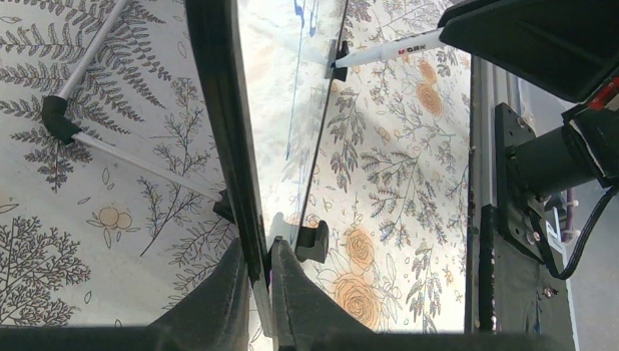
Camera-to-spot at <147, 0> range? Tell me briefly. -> About 0.285 m.
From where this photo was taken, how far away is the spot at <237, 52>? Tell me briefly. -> Estimated at 0.077 m.
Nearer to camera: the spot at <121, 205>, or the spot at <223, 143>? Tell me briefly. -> I'd say the spot at <223, 143>.
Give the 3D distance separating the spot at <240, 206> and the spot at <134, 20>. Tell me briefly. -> Roughly 0.227 m in a straight line.
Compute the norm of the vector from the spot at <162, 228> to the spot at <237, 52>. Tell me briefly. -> About 0.169 m, straight-line.
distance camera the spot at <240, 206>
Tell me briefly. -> It's 0.095 m away.
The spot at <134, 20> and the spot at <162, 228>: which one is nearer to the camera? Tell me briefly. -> The spot at <162, 228>.
